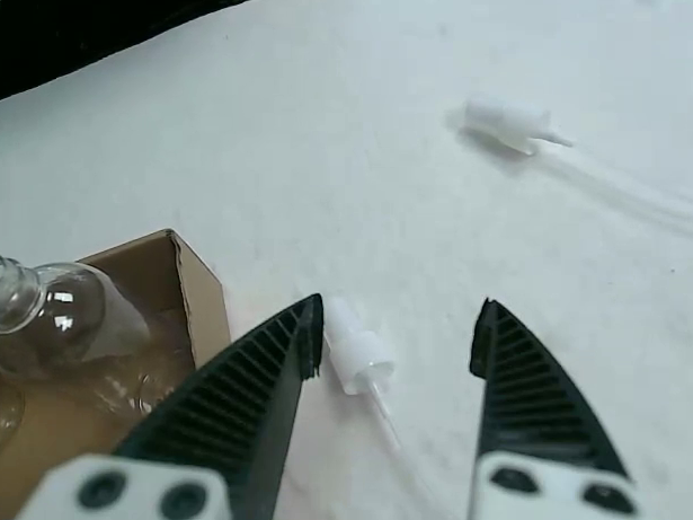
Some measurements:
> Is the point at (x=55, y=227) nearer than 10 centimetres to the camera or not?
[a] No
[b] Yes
a
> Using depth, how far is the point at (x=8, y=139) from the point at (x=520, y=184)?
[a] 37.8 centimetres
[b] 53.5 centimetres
a
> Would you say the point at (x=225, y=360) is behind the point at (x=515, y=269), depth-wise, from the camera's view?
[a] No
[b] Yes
a
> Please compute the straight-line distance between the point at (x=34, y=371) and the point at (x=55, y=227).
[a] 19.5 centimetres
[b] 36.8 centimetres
a
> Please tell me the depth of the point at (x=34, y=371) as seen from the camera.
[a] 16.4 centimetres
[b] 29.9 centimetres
a
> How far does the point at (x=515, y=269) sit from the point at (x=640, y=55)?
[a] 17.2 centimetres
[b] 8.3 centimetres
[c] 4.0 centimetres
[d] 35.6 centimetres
a
